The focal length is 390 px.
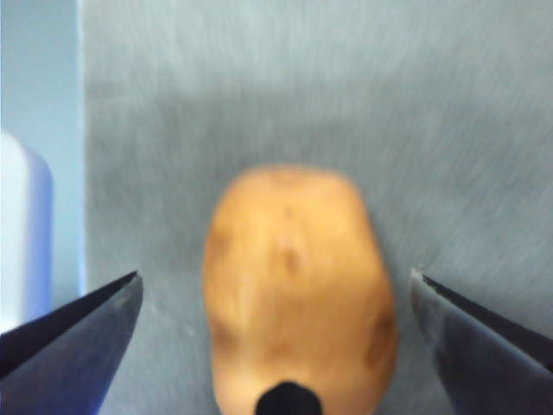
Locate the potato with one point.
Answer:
(298,285)

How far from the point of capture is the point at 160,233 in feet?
0.559

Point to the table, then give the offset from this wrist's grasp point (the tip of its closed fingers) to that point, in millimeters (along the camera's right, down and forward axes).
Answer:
(259,86), offset (-11, -84, 57)

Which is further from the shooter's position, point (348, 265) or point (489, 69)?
point (489, 69)

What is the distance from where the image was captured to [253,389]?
0.103 meters

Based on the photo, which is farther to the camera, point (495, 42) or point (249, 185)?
point (495, 42)

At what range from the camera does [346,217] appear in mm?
126

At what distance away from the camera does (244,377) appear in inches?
4.11

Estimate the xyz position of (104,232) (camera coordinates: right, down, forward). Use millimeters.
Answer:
(-78, 11, 171)

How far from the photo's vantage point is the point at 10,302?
6.59 inches

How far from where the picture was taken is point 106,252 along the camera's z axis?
168 mm

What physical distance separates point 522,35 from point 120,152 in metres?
0.205

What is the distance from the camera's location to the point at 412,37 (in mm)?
197

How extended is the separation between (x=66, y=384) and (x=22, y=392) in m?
0.014

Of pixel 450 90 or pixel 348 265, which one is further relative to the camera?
pixel 450 90

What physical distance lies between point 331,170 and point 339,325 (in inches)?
3.31

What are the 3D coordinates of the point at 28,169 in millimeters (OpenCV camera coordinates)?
(-120, -18, 185)

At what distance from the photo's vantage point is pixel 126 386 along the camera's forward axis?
0.153m

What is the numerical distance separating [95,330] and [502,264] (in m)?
0.153
